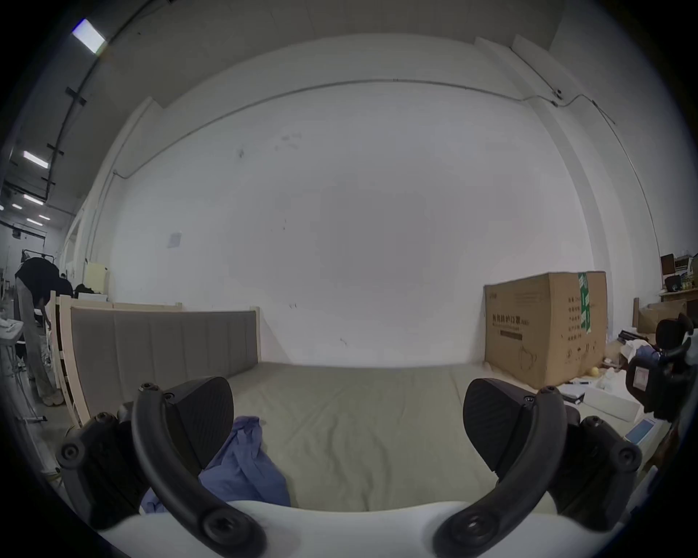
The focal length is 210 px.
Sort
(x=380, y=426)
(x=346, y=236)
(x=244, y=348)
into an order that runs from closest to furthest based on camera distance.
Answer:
(x=380, y=426) → (x=244, y=348) → (x=346, y=236)

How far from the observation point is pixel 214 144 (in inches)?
66.43

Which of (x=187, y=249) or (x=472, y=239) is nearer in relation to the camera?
(x=472, y=239)

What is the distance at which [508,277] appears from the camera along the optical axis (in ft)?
3.779

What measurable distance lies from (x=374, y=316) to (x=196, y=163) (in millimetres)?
2488

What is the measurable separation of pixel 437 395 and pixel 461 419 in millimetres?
215

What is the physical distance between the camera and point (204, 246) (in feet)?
4.884

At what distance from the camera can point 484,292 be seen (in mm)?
1170

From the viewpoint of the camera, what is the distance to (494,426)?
0.051 metres

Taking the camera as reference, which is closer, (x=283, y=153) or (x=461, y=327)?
(x=461, y=327)

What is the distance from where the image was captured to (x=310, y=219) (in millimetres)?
1384

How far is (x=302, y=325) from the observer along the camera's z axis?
130.2 cm

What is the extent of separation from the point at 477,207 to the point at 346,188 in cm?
95.0

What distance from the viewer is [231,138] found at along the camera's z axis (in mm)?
1656

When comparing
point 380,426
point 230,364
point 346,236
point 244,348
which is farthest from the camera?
point 346,236

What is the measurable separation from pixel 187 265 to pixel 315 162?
142.9cm

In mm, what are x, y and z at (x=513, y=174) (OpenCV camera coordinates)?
(1365, -873, 1209)

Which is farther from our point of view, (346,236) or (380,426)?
(346,236)

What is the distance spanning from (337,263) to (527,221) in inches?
58.95

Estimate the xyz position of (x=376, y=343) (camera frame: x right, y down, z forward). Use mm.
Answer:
(169, 396, 1229)

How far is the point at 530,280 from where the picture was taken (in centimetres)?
69.6

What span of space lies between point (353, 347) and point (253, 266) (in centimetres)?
90.4

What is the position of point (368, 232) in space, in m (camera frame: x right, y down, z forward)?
(0.121, -0.308, 1.319)
